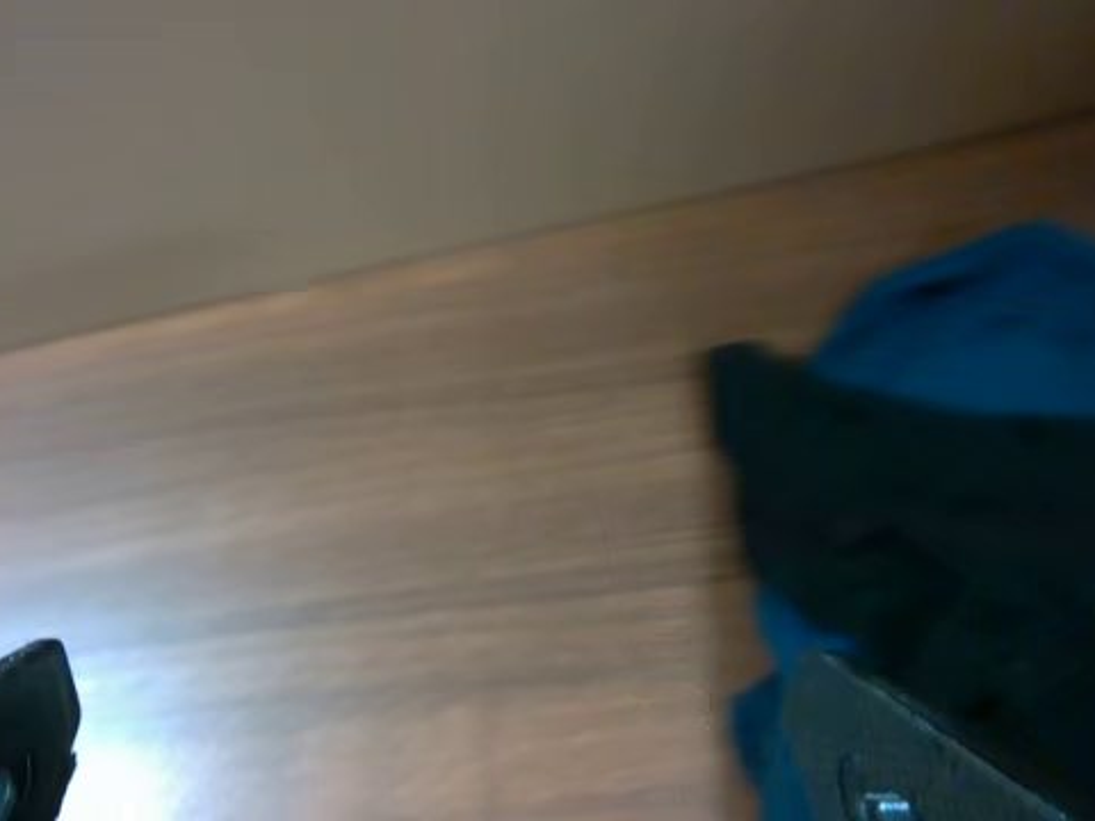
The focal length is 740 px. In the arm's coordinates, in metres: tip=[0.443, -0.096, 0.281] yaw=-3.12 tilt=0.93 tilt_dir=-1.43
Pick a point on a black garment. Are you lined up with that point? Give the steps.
Black garment: at (934, 525)
Going straight down, the gripper lands at: (541, 773)
Error right in the picture: about 0.176 m
Error up in the picture: about 0.093 m
Picture right, in the arm's axes = (cos(yaw), sin(yaw)) = (cos(-3.12), sin(-3.12)) = (-1.000, -0.022)
Picture up, in the arm's axes = (-sin(yaw), cos(yaw)) = (0.022, -1.000)
Move = error right * picture right + error up * picture up = 0.176 * (-1.000, -0.022) + 0.093 * (0.022, -1.000) = (-0.174, -0.097) m
Target = tip + move = (0.443, -0.096) + (-0.174, -0.097) = (0.269, -0.193) m
Length of the move = sqrt((-0.174)^2 + (-0.097)^2) = 0.199 m
Lined up (within 0.02 m)? 0.199 >= 0.02, so no
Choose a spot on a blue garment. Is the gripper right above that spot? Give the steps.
Blue garment: at (1025, 299)
Going straight down, the gripper lands at: (541, 773)
Error right in the picture: about 0.247 m
Error up in the picture: about 0.203 m
Picture right, in the arm's axes = (cos(yaw), sin(yaw)) = (cos(-3.12), sin(-3.12)) = (-1.000, -0.022)
Picture up, in the arm's axes = (-sin(yaw), cos(yaw)) = (0.022, -1.000)
Move = error right * picture right + error up * picture up = 0.247 * (-1.000, -0.022) + 0.203 * (0.022, -1.000) = (-0.243, -0.208) m
Target = tip + move = (0.443, -0.096) + (-0.243, -0.208) = (0.200, -0.304) m
Length of the move = sqrt((-0.243)^2 + (-0.208)^2) = 0.320 m
Lined up (within 0.02 m)? 0.320 >= 0.02, so no
